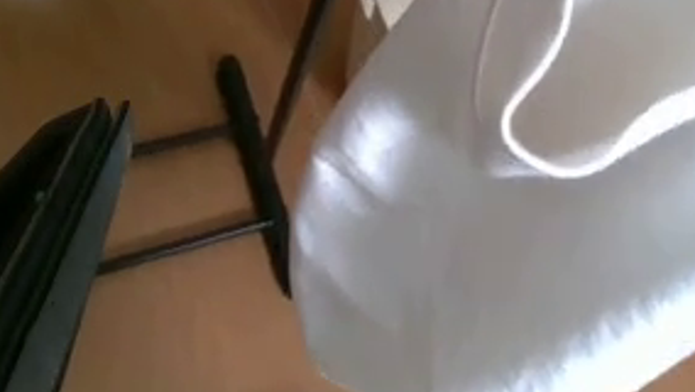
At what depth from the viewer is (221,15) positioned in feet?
4.67

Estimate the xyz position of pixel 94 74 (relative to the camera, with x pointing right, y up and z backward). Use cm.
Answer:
(-42.6, 20.6, -133.4)

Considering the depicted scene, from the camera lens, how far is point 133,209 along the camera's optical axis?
126.8cm

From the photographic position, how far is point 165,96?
4.417ft

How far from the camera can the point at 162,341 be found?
120.9 centimetres

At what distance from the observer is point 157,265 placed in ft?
4.09

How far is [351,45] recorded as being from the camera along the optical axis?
136.3 centimetres

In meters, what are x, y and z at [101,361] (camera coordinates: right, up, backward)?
(-0.360, -0.241, -1.184)

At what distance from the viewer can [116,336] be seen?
1.20 meters

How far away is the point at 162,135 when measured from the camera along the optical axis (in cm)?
131.8

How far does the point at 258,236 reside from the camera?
129.3 centimetres
